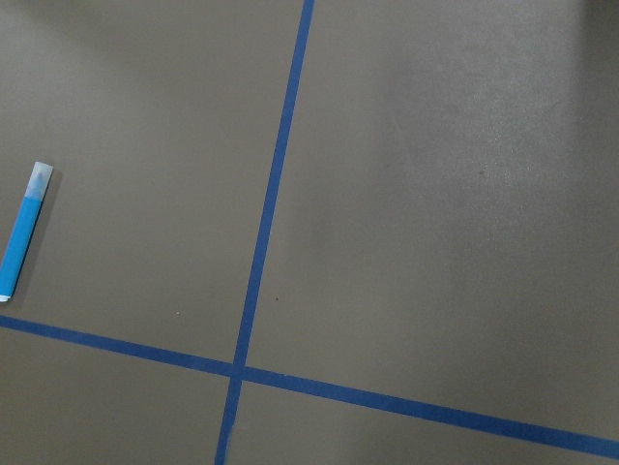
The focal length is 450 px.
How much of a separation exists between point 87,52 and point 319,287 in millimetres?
350

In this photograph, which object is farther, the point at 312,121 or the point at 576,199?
the point at 312,121

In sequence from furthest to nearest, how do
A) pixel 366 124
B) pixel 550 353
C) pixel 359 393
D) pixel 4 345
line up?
pixel 4 345
pixel 366 124
pixel 359 393
pixel 550 353

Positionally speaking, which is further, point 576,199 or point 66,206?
point 66,206

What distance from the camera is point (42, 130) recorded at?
0.452 meters

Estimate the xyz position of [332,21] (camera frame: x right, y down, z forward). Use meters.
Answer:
(0.019, -0.179, 0.382)

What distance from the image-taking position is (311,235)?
1.124 feet

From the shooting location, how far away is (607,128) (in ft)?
0.983

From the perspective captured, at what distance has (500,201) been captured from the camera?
12.16 inches

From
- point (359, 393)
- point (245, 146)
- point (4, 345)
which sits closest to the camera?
point (359, 393)

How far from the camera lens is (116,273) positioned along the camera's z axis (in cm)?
38.6

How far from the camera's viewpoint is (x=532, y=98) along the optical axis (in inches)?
12.55

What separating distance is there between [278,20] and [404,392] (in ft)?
1.069

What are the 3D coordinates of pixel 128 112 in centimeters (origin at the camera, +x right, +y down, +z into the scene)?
(-17.3, -11.2, 42.4)

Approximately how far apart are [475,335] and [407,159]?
5.28 inches

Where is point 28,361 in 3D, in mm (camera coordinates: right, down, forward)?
(-247, 115, 391)

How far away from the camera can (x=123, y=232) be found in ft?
1.292

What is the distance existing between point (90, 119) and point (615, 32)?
44.9cm

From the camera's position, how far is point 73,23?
475 mm

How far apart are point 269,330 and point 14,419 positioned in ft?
0.802

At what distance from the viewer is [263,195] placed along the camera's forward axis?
0.363m

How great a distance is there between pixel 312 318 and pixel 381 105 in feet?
0.569
